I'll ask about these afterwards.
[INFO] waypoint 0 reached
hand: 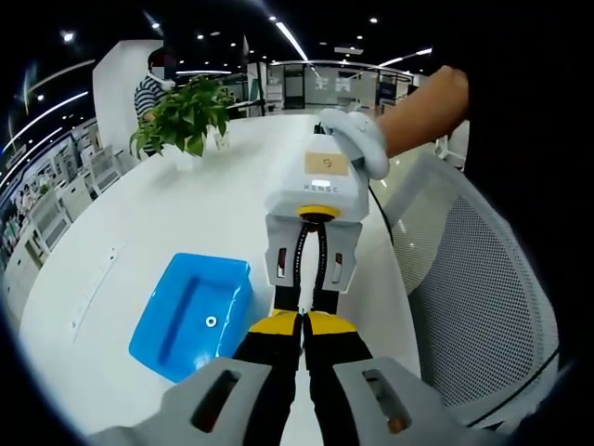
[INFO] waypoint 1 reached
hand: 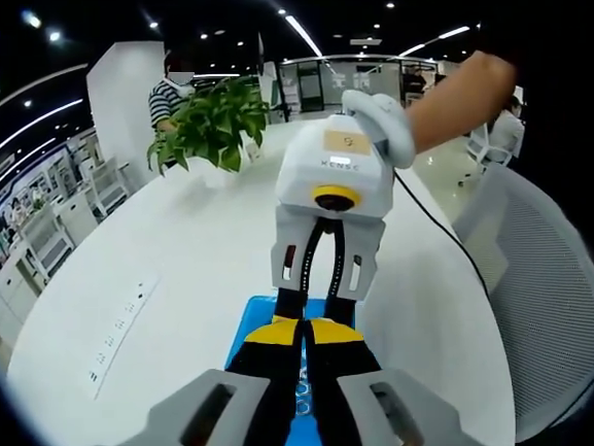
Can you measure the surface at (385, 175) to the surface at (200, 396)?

around 12.4 cm

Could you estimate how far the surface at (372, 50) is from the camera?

around 429.5 cm

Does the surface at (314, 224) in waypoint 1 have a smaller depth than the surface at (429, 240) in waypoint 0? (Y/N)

Y

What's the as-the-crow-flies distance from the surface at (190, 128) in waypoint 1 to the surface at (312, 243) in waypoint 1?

around 54.4 cm

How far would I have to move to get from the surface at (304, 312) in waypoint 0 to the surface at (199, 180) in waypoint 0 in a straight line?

around 51.5 cm

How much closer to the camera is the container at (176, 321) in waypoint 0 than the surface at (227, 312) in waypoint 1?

8.2 cm

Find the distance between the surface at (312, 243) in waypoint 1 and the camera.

around 17.0 cm

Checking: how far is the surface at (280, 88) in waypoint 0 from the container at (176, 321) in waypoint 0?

around 676.1 cm

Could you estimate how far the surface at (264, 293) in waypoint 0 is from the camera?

around 25.8 cm

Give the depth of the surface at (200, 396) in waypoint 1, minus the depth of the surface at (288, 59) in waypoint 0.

-448.7 cm

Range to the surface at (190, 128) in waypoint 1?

around 51.6 cm

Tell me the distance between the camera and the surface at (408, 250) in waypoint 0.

around 31.6 cm

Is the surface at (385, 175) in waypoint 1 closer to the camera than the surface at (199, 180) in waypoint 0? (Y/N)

Y

